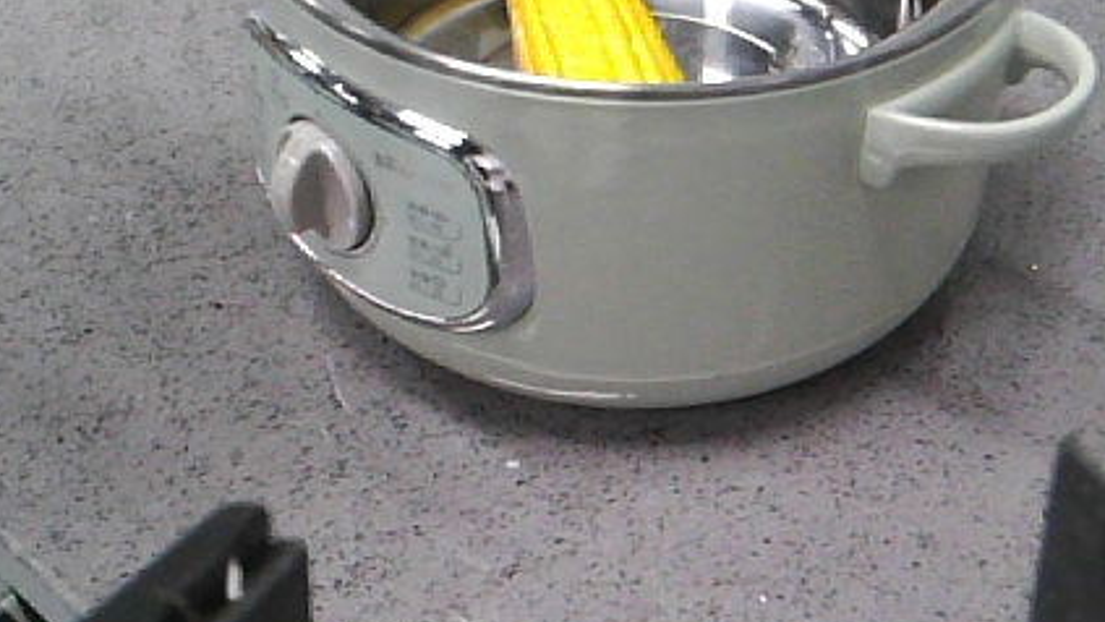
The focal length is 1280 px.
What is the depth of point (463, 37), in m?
0.487
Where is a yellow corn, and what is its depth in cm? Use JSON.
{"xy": [586, 3], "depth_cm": 42.4}
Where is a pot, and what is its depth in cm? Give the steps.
Position in the image: (651, 239)
Edges: (263, 101), (1073, 32)
Size in pixels = √((1073 − 263)² + (101 − 32)²) = 813 px
Actual size ≈ 23.0 cm
Depth = focal length × actual size ÷ size in pixels = 1280 × 23.0 ÷ 813 = 36.2 cm
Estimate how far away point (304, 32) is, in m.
0.352
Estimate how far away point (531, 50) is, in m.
0.420
